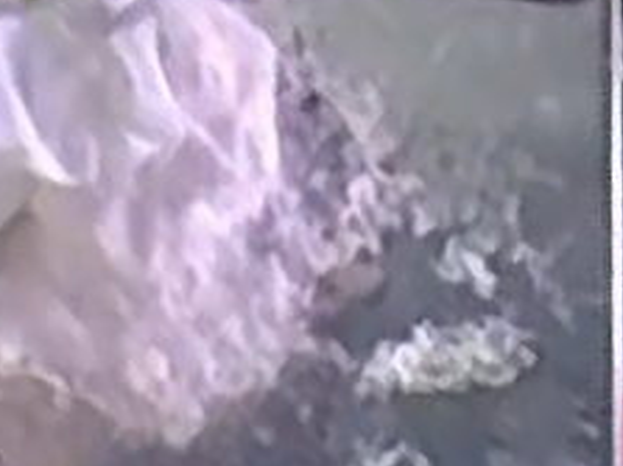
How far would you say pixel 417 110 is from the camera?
1.591ft

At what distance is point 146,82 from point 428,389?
0.08m

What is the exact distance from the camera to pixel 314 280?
442 millimetres

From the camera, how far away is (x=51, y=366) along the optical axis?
1.423 ft

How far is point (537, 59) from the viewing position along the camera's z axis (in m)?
0.49

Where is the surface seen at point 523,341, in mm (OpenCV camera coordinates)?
(44, 23, 435)

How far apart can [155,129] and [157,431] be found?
6.0cm

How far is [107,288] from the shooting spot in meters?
0.44

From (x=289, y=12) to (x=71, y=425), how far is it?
0.12 m

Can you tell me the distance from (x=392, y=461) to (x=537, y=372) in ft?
0.12

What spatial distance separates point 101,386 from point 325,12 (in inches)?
4.73

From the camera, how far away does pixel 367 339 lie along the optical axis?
0.44m

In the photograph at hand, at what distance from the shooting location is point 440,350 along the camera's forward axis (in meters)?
0.43

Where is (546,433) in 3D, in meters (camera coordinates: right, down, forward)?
(0.047, 0.040, 0.419)

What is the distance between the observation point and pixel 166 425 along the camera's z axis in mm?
426

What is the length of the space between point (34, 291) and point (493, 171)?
104 millimetres

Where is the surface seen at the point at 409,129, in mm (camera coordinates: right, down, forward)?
(22, -24, 480)

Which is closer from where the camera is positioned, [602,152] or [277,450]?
[277,450]

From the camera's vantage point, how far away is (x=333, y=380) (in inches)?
16.98

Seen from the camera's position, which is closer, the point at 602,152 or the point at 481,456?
the point at 481,456
